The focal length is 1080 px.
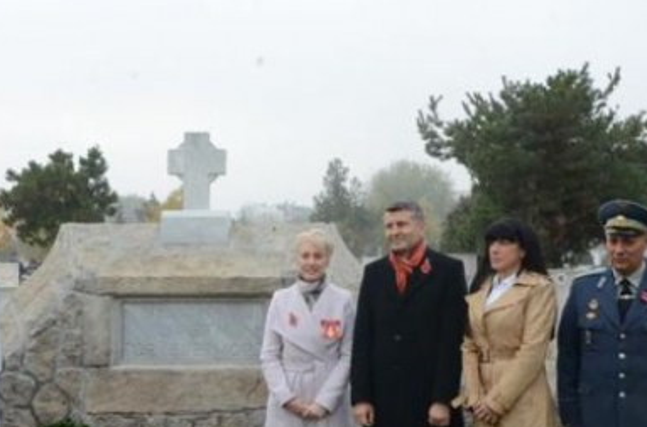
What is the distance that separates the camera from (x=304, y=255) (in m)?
4.76

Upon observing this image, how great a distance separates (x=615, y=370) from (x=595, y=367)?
0.09 meters

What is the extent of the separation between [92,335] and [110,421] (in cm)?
48

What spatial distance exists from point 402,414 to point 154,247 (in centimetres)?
225

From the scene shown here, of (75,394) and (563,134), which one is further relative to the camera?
(563,134)

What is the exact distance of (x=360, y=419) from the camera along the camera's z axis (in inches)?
177

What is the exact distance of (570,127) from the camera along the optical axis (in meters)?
21.9

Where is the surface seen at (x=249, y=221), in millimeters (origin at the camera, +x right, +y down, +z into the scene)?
(-449, 52, 6496)

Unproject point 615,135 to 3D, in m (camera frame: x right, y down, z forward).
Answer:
(6.01, -1.59, 22.61)

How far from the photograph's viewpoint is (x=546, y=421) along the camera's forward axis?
430cm

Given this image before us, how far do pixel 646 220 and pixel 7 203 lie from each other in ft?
79.6

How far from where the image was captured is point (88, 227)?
6.29 meters

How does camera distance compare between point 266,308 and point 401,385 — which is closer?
point 401,385

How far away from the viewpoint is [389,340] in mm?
4510

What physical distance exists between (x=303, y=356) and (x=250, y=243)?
161 cm

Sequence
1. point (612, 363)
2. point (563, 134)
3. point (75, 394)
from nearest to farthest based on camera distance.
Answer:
point (612, 363) < point (75, 394) < point (563, 134)

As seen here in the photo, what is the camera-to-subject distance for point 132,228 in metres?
6.32

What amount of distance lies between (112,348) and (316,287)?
1.59 m

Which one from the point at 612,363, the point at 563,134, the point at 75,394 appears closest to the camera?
the point at 612,363

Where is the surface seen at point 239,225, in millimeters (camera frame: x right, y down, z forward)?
(-506, 72, 6442)

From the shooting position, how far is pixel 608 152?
73.3ft

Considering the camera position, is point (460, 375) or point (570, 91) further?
point (570, 91)

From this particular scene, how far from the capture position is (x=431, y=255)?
4557mm
